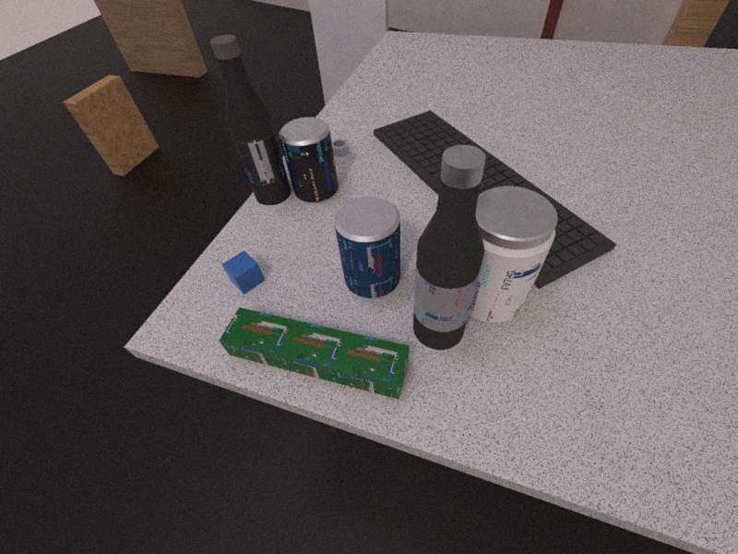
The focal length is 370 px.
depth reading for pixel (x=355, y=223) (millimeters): 406
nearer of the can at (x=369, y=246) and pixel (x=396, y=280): can at (x=369, y=246)
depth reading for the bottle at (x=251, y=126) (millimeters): 505
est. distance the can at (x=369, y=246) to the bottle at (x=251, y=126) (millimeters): 256
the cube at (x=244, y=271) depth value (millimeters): 474
